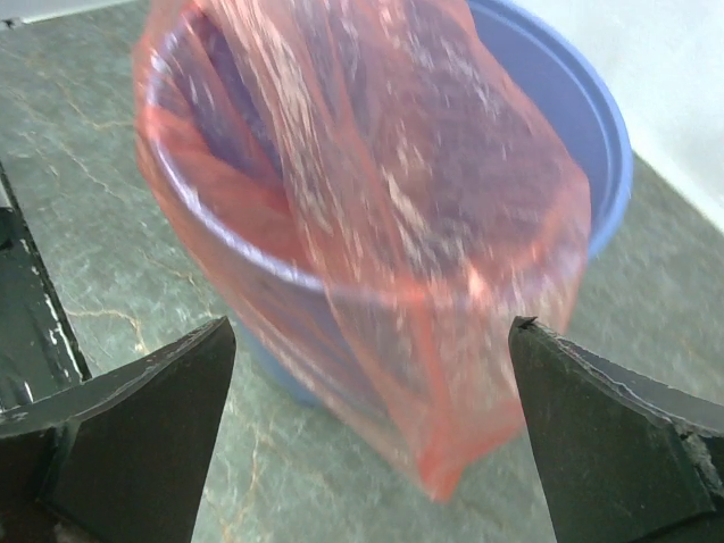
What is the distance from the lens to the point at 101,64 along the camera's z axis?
2.008 feet

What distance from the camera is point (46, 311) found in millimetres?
447

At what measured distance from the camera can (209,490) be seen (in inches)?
15.45

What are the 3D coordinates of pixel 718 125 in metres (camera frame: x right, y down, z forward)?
(0.438, -0.179, 0.585)

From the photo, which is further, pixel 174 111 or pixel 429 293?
pixel 174 111

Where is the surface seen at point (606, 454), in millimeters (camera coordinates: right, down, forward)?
(44, 33, 87)

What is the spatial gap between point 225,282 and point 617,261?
492 millimetres

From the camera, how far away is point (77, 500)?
73mm

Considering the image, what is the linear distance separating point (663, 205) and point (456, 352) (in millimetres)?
565

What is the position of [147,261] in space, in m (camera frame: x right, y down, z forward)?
(-0.210, -0.009, 0.486)

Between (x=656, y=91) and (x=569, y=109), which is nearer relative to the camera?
(x=569, y=109)

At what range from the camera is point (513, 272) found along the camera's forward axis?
0.195m

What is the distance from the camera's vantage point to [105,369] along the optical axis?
430 mm

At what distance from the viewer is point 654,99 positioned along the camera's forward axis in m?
0.635

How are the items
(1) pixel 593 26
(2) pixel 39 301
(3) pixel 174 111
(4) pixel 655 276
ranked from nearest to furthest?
1. (3) pixel 174 111
2. (2) pixel 39 301
3. (4) pixel 655 276
4. (1) pixel 593 26

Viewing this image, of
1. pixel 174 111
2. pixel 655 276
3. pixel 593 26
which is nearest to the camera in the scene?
pixel 174 111

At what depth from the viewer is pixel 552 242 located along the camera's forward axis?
20.1cm

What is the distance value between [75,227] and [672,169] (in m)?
0.723

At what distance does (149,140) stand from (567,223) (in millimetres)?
182

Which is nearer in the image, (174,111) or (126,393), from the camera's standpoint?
(126,393)

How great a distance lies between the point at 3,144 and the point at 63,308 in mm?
217

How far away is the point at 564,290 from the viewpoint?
7.73 inches

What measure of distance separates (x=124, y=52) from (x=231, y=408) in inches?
18.93
